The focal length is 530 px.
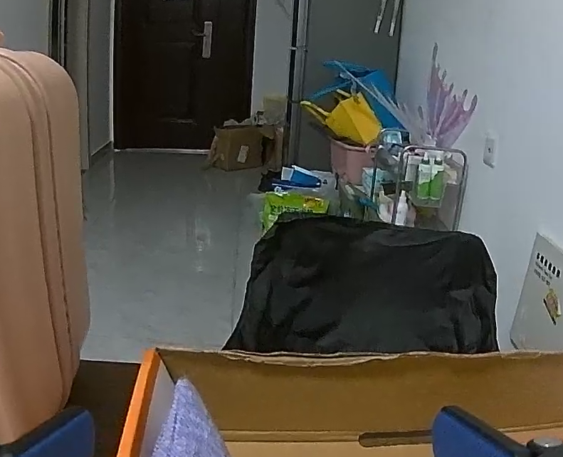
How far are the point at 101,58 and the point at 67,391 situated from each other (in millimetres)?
4143

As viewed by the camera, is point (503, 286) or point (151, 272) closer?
point (503, 286)

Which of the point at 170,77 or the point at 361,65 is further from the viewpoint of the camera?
the point at 170,77

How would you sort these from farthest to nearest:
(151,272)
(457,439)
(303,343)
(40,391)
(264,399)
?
(151,272) > (303,343) > (264,399) > (40,391) > (457,439)

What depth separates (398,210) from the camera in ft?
6.074

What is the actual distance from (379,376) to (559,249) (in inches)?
42.60

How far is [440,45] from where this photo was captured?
6.864ft

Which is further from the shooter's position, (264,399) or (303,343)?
(303,343)

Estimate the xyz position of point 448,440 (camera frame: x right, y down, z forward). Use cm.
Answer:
(4.4, 5.4, 12.5)

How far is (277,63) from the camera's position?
4.387m

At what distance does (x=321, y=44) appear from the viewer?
2642 mm

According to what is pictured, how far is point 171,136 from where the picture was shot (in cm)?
452.9

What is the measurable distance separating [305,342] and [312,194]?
5.141 feet

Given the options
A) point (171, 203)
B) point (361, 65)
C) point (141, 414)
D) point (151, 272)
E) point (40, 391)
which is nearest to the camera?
point (141, 414)

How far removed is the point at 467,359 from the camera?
31.4 centimetres

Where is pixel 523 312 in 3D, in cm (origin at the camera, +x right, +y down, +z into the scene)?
(66.2, 21.6, 133.7)

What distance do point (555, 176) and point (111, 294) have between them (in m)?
1.690

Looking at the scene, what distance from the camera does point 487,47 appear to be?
1.652m

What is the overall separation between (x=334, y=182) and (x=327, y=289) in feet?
5.421

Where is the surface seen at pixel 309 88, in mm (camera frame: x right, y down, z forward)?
(145, -725, 2695)

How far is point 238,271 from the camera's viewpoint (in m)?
2.405

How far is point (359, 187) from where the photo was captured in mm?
2388

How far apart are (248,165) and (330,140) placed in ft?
4.718
